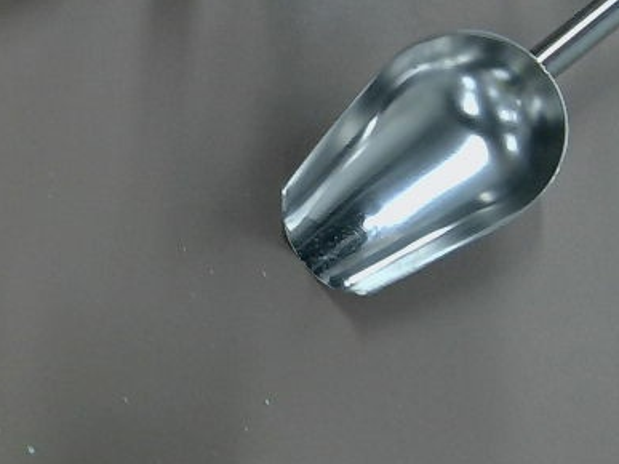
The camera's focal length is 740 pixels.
Input: Give an estimate of the distance between the surface at 480,452 and the surface at 224,53. A rough figure will do. Tell me briefly.
Output: roughly 246 millimetres
Input: Estimate how far from the lens the surface at 320,58 is. A rough figure will do. Tell me briefly.
Output: Depth: 408 millimetres.
Input: The surface at 224,53 closer than 320 millimetres to the lens?
Output: No.
